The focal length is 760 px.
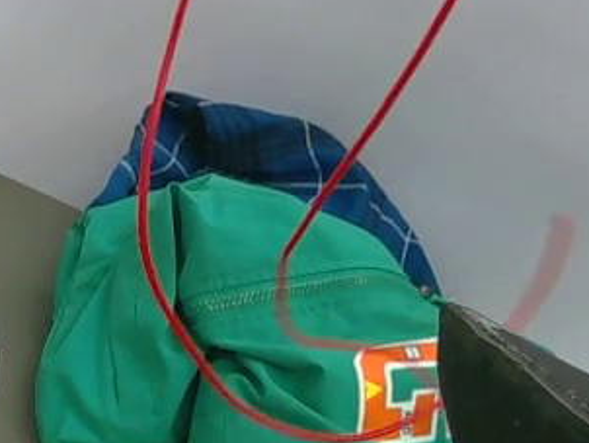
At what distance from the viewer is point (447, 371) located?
145 mm

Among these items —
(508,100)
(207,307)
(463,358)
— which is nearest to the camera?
(463,358)

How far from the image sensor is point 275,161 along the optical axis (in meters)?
0.620

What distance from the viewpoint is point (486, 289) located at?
69.5 cm

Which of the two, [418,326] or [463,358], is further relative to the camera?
[418,326]

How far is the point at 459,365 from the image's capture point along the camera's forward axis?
13.8cm

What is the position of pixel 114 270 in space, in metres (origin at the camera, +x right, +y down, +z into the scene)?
(-0.114, 0.031, 0.473)

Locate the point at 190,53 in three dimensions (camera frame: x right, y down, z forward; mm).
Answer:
(-90, -143, 647)

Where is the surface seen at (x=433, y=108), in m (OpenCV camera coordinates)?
(0.111, -0.092, 0.635)

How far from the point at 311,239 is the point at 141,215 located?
10.6 cm

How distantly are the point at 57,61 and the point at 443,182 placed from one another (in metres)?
0.355

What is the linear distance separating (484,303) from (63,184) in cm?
40.3

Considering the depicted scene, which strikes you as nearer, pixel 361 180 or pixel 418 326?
pixel 418 326

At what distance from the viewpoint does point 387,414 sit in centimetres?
43.5

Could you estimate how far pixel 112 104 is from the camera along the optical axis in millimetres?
676

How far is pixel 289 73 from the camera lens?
0.640 meters

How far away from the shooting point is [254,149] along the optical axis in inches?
24.17

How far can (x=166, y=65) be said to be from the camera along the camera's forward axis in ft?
2.088

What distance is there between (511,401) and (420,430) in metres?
0.352

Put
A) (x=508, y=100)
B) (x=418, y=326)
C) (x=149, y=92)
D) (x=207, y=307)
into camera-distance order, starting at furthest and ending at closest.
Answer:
(x=149, y=92) → (x=508, y=100) → (x=418, y=326) → (x=207, y=307)

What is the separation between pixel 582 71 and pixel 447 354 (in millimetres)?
519

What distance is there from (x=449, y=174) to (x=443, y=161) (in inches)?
0.51
